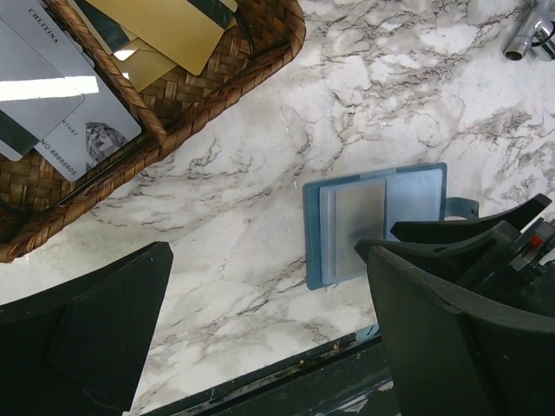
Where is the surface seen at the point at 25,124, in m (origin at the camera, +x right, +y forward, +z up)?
(-0.142, 0.188, 0.049)

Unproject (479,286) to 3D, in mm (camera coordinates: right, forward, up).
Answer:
(122, 206, -45)

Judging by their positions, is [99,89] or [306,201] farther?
[306,201]

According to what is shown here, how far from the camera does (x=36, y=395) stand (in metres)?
0.070

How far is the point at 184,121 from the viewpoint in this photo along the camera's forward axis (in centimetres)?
19.4

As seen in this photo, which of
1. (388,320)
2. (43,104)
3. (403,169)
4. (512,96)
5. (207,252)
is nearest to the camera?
(388,320)

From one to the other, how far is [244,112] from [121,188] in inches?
4.06

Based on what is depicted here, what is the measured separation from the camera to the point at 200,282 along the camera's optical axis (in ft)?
0.898

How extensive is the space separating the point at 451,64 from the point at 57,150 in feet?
1.131

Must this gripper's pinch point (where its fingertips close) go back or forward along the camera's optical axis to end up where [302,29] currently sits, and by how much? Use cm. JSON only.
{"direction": "forward", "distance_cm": 2.4}

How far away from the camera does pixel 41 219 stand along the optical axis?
18.5 cm

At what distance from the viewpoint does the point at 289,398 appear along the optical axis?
35.2 centimetres

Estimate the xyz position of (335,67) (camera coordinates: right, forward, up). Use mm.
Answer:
(45, 277, 119)

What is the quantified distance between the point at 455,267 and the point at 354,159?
129 millimetres

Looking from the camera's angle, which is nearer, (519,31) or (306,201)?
(306,201)

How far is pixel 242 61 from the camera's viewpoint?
23.9cm

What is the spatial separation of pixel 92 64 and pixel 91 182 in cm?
7.0

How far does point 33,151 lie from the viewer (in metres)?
0.200

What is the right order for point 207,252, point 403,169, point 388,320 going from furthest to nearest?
1. point 403,169
2. point 207,252
3. point 388,320

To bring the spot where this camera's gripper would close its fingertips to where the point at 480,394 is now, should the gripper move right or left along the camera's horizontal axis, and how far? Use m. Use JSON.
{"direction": "right", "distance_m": 0.046}

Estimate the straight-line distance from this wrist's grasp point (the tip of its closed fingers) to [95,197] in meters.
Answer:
0.081

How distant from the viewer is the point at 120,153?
219mm

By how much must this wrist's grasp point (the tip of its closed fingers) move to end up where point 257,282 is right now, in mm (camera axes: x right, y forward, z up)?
(-13, 148, -43)

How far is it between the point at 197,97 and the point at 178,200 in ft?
0.244

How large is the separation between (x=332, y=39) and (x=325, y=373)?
12.95 inches

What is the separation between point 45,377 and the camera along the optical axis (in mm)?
72

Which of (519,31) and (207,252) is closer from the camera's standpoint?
(207,252)
